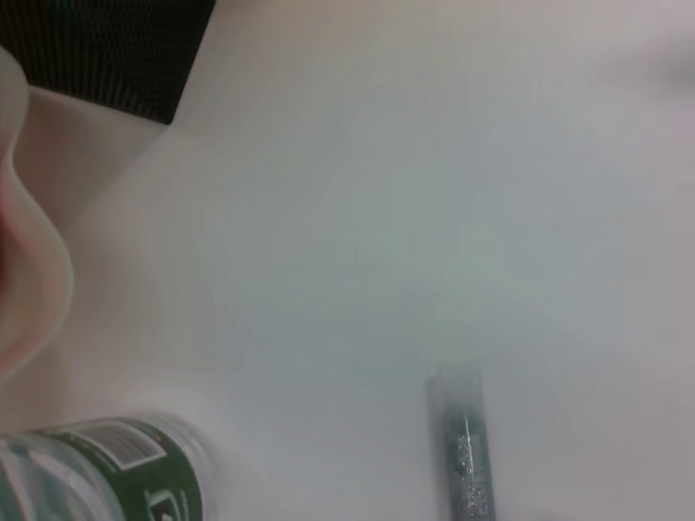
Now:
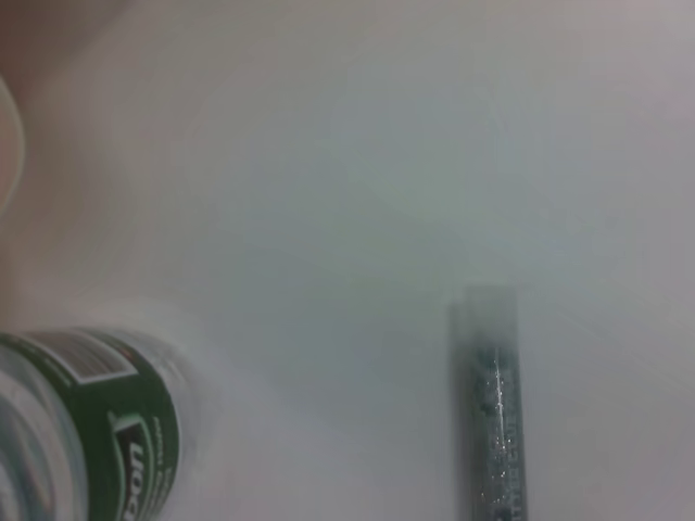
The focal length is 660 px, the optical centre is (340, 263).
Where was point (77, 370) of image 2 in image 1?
[120, 458]
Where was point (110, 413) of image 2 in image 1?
[146, 491]
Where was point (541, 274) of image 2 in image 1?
[499, 351]
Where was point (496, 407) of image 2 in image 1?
[468, 468]
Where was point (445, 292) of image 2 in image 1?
[420, 370]
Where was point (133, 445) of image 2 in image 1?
[164, 515]
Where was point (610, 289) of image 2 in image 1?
[559, 361]
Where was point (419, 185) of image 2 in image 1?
[394, 280]
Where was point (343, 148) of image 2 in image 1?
[330, 252]
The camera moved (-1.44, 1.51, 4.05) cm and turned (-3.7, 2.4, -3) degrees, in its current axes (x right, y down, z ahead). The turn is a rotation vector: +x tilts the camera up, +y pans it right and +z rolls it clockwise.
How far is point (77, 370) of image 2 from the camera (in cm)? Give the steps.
Match in image 1: (120, 458)
Lens distortion: small
Corrected for the turn = (120, 458) rotated by (3.7, -2.4, 3) degrees = (84, 403)
Disparity in y = 403 - 370 = 33 px
Pixels from centre = 403 - 263 = 140 px
Depth = (focal length · move down - pixels from centre · move ahead) / disparity = (660 · 1.51 - 140 · 4.05) / 33 = (996.6 - 567) / 33 = 429.6 / 33 = 13.0 cm
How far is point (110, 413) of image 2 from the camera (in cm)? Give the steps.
Match in image 1: (146, 491)
Lens distortion: small
Corrected for the turn = (146, 491) rotated by (3.7, -2.4, 3) degrees = (109, 436)
Disparity in y = 436 - 413 = 23 px
Pixels from centre = 436 - 263 = 173 px
Depth = (focal length · move down - pixels from centre · move ahead) / disparity = (660 · 1.51 - 173 · 4.05) / 23 = (996.6 - 700.65) / 23 = 295.95 / 23 = 12.9 cm
